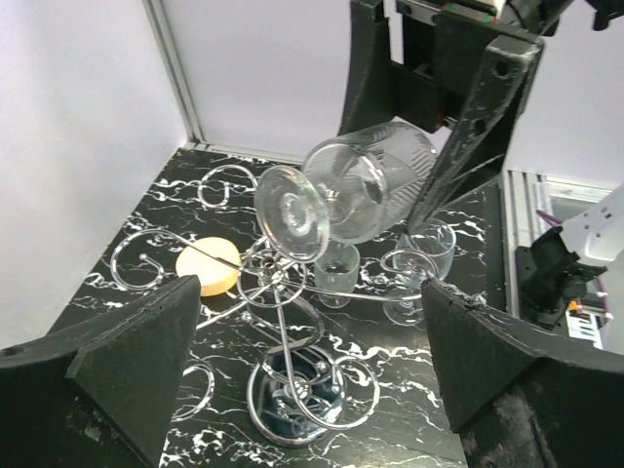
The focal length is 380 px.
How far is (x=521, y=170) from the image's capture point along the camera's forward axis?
824mm

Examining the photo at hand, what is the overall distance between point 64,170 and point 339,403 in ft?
1.845

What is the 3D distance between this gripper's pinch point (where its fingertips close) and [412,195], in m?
0.117

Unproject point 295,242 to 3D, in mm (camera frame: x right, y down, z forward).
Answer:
(-10, 3, 212)

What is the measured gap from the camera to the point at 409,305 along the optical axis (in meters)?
0.631

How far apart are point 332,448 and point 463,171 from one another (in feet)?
1.424

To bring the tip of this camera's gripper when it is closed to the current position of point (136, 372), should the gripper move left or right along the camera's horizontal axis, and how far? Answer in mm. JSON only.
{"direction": "left", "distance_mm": 43}

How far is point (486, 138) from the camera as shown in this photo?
0.232 metres

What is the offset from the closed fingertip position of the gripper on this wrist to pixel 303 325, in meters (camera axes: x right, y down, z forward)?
(-0.014, 0.125, 0.477)

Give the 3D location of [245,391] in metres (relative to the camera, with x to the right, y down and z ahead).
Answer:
(-0.102, 0.230, 0.565)

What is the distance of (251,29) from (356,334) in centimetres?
59.9

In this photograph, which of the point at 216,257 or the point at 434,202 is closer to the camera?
the point at 434,202

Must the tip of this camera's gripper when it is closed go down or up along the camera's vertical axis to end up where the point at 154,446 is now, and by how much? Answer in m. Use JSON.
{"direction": "down", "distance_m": 0.041}

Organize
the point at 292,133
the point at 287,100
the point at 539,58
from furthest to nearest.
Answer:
the point at 292,133 → the point at 287,100 → the point at 539,58

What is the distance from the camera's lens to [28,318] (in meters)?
0.592

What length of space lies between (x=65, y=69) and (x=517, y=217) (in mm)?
833

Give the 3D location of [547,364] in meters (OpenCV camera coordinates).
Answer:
(0.044, 0.024, 0.070)

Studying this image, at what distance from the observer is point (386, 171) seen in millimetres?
219

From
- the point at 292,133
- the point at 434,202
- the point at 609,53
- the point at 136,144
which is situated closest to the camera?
the point at 434,202

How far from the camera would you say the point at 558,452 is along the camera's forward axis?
0.225ft

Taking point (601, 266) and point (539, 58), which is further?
point (601, 266)

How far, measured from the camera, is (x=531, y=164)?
807 millimetres

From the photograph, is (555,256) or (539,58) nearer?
(539,58)

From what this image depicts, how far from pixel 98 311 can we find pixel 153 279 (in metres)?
0.103

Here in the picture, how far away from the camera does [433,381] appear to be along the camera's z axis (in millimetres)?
564

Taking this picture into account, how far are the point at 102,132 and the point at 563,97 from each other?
0.834 m

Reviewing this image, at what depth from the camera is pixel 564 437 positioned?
0.065 meters
